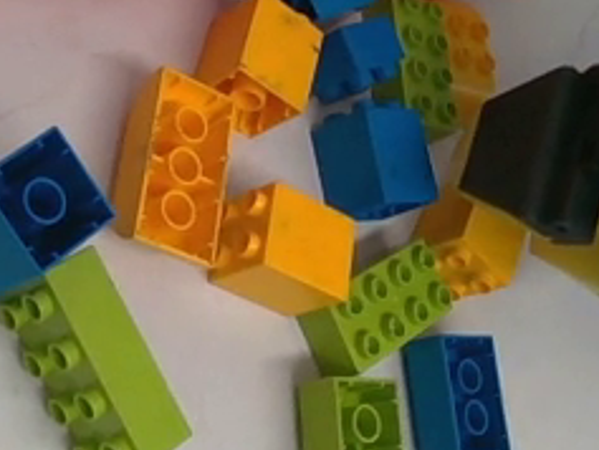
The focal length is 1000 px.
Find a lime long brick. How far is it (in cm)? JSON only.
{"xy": [109, 395], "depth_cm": 27.7}
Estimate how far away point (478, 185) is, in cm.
36.4
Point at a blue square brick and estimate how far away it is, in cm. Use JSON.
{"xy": [372, 155], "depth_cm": 37.2}
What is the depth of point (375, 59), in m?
0.392
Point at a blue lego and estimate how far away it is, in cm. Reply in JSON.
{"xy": [36, 206], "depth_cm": 28.0}
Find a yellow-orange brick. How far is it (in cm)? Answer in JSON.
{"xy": [284, 243], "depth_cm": 33.2}
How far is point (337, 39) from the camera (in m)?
0.387
